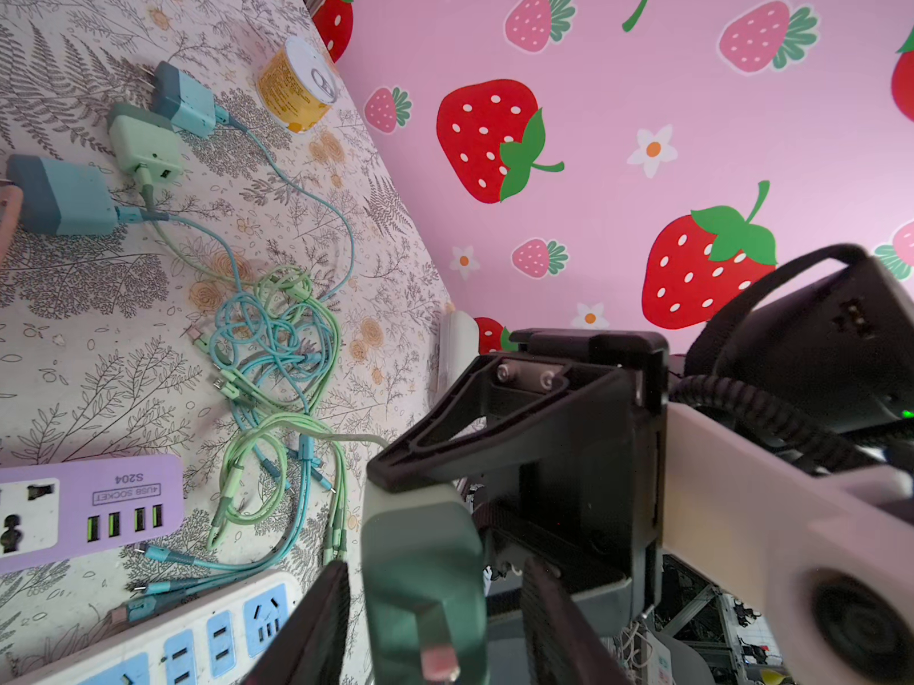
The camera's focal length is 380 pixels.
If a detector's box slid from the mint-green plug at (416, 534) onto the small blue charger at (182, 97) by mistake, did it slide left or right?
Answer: left
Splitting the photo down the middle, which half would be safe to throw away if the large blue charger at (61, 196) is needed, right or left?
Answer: right
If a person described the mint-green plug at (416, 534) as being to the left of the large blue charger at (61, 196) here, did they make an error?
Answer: yes
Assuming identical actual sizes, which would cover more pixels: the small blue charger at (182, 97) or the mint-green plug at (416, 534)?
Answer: the mint-green plug
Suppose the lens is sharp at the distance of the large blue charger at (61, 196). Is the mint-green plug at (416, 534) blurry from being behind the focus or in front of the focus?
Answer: in front of the focus
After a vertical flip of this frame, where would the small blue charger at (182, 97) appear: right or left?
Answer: left
